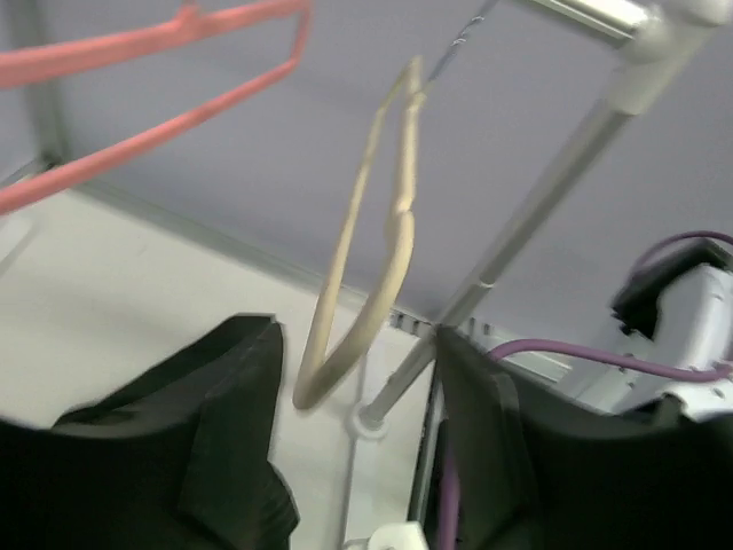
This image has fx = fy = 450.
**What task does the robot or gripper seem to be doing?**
It seems to be reaching for a hanger on a rack, or to have just hung one there.

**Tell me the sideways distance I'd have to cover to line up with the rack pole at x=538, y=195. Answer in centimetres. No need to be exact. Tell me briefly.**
That's 12 cm to the right.

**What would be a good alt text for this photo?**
A tilted close-up of clothes hangers hanging near a metal rack, with dark gripper fingers in the foreground.

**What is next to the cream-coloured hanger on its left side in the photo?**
A pink hanger is to the left of the cream-coloured one.

